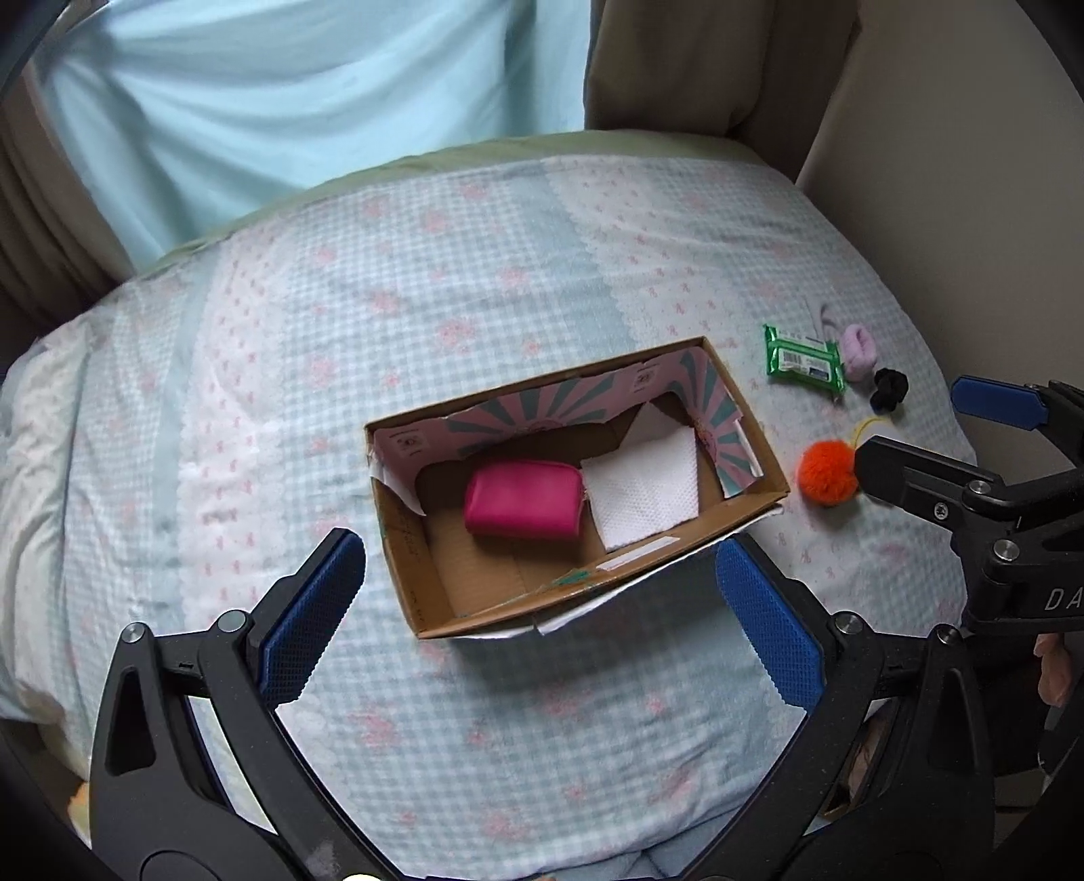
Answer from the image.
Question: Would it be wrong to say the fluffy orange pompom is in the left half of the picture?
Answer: yes

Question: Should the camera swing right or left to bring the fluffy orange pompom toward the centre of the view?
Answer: right

